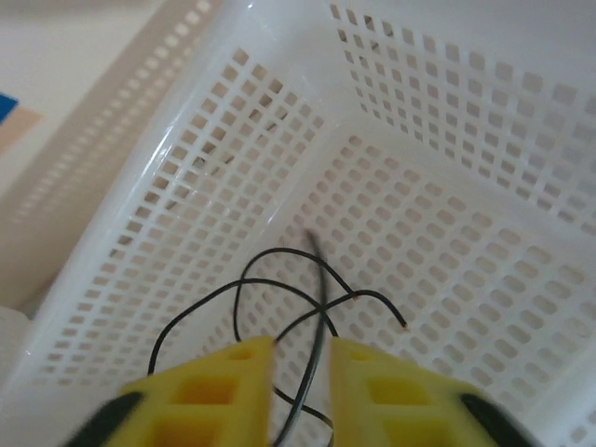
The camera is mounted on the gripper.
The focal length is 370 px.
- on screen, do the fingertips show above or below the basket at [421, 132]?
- The fingertips appear below the basket at [421, 132] in the photo.
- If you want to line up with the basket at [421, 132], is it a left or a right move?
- Right, that's it.
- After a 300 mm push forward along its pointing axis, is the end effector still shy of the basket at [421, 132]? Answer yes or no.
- no
